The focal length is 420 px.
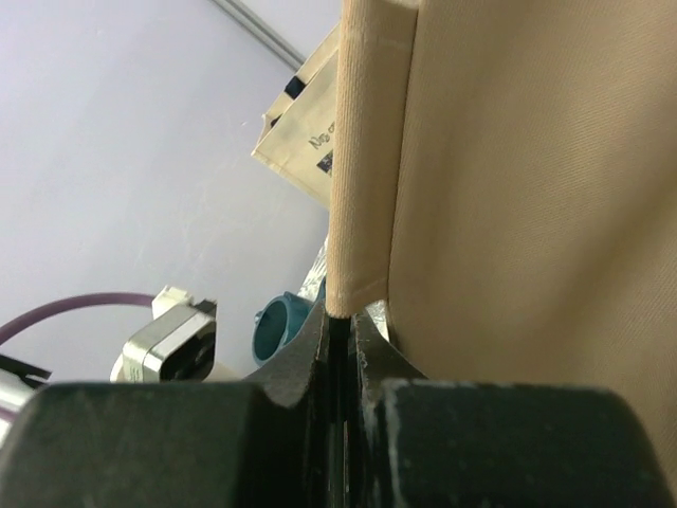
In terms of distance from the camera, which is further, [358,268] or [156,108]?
[156,108]

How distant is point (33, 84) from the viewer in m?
0.711

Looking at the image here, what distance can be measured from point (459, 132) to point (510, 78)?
0.025m

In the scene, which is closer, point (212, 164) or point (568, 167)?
point (568, 167)

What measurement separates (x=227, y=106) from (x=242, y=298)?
411mm

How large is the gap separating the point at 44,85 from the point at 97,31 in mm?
140

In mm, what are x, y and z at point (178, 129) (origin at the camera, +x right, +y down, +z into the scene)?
(-331, -259, 828)

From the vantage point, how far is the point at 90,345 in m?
0.763

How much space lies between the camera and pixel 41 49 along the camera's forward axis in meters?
0.716

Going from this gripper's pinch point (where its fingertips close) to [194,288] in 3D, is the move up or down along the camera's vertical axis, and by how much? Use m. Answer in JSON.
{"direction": "down", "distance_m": 0.042}

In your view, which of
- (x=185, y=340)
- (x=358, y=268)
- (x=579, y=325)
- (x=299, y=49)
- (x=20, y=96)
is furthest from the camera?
(x=299, y=49)

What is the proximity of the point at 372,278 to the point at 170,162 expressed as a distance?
2.665 ft

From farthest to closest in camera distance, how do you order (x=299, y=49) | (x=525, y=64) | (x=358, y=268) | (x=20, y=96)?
1. (x=299, y=49)
2. (x=20, y=96)
3. (x=525, y=64)
4. (x=358, y=268)

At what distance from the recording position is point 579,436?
31 millimetres

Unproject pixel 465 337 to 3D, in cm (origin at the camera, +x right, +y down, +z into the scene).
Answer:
(4.7, 3.0, 15.8)

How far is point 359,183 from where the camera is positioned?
10.5cm

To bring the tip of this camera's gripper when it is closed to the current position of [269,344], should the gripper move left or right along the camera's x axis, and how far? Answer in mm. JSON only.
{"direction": "left", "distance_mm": 140}

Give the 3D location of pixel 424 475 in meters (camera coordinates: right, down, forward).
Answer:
(0.006, 0.017, 0.033)

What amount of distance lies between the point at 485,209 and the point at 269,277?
81.1cm

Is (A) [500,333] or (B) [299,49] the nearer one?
(A) [500,333]

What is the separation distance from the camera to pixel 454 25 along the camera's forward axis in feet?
0.387

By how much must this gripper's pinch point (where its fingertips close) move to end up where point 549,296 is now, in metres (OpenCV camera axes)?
(0.080, -0.005, 0.006)

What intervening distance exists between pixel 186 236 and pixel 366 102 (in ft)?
2.647

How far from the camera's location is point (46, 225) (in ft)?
2.378

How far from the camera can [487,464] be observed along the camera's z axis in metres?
0.030

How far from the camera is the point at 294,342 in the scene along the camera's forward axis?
0.102 metres

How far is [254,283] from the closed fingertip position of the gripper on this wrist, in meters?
0.783
